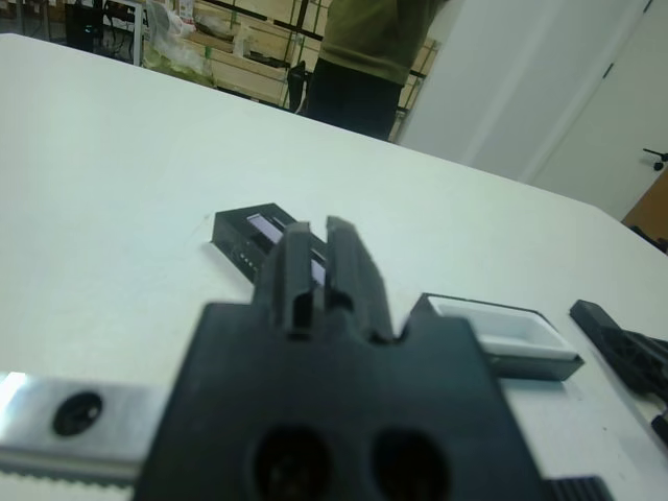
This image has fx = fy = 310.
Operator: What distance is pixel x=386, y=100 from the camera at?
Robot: 1.06 meters
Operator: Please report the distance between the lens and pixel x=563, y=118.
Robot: 2.30 meters
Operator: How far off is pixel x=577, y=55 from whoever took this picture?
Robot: 2.09 meters
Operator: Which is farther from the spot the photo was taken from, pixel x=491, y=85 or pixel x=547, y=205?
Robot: Pixel x=491, y=85
